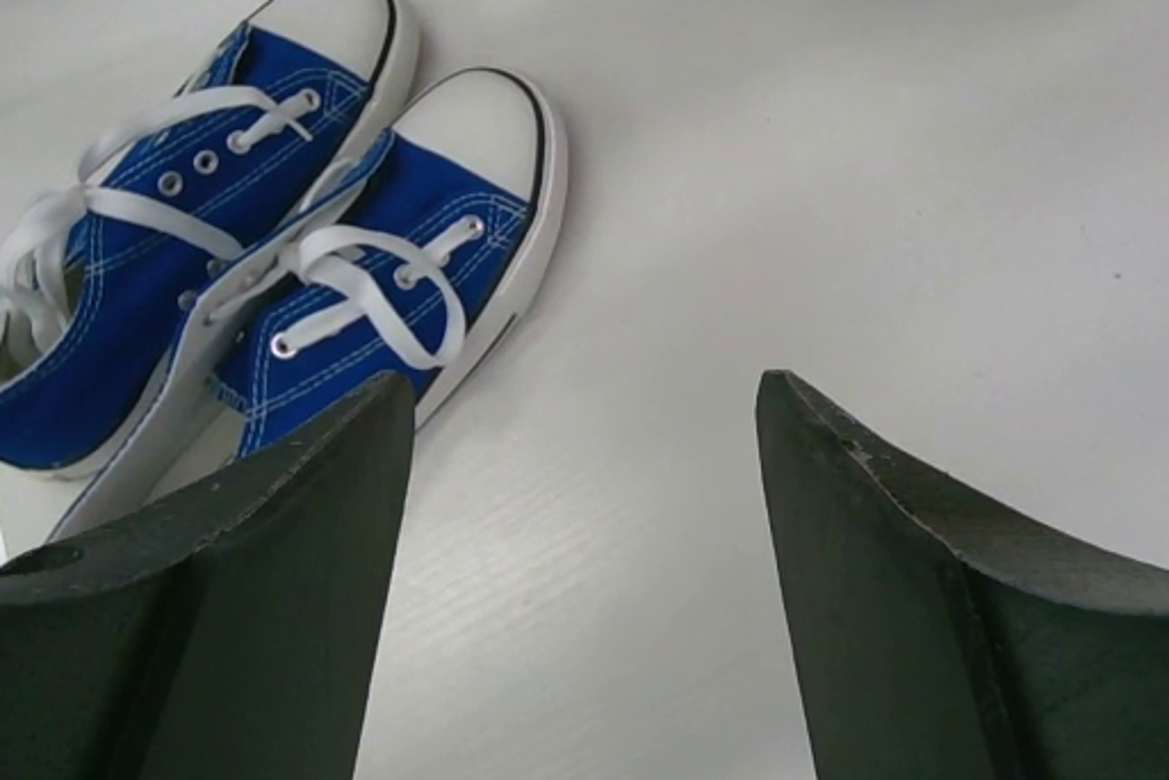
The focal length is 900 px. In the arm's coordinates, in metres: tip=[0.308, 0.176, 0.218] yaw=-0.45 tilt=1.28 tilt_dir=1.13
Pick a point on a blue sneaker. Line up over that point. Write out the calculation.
Blue sneaker: at (55, 372)
Where the gripper would land: (609, 545)
Error right in the image ≈ -0.192 m
Error up in the image ≈ 0.052 m
Image right, in the arm's axes = (cos(yaw), sin(yaw)) = (cos(-0.45), sin(-0.45)) = (0.900, -0.435)
Image up, in the arm's axes = (-sin(yaw), cos(yaw)) = (0.435, 0.900)
Move = error right × image right + error up × image up = -0.192 × (0.900, -0.435) + 0.052 × (0.435, 0.900) = (-0.150, 0.130) m
New position = tip + move = (0.308, 0.176) + (-0.150, 0.130) = (0.158, 0.306) m
Length of the move = √((-0.150)² + 0.130²) = 0.198 m
Lined up already (within 0.02 m)? 0.198 ≥ 0.02, so no
